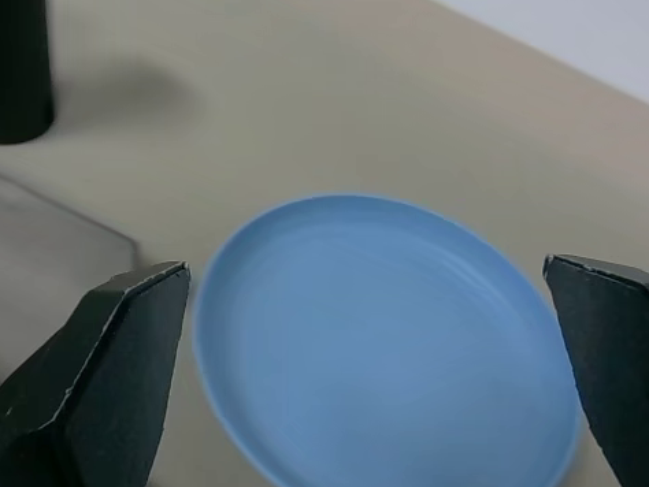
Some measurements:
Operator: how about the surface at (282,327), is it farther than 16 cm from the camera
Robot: yep
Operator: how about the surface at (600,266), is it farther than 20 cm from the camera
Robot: nope
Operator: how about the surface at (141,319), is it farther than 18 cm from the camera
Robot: nope
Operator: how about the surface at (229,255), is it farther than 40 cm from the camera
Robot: nope
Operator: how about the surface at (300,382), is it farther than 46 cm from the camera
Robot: nope
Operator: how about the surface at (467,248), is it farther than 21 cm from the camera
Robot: yep
